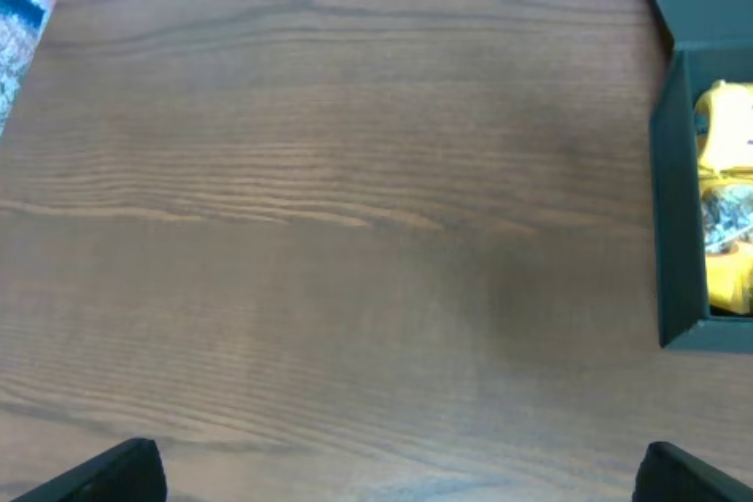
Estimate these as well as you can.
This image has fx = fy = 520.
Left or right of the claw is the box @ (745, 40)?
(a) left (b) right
b
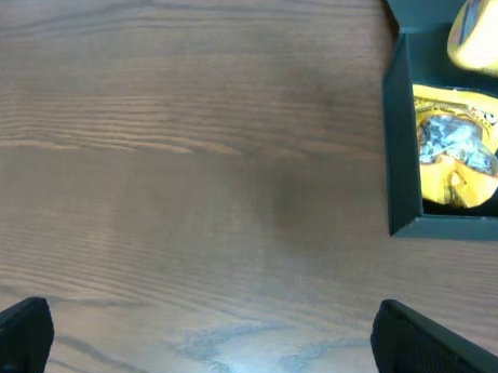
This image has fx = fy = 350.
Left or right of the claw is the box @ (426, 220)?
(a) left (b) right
b
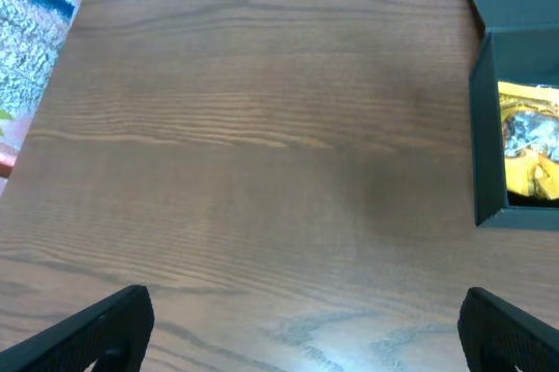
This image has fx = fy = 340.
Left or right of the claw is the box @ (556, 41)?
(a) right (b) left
a
